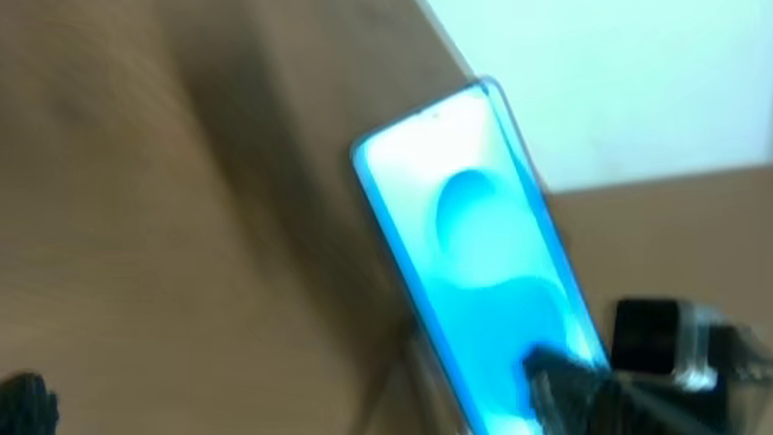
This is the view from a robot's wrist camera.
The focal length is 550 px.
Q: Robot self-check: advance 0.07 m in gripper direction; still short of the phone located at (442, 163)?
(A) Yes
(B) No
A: A
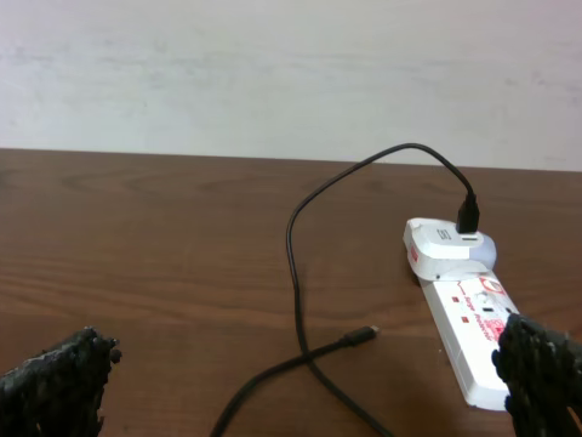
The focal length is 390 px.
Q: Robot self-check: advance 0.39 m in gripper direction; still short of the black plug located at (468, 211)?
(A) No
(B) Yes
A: A
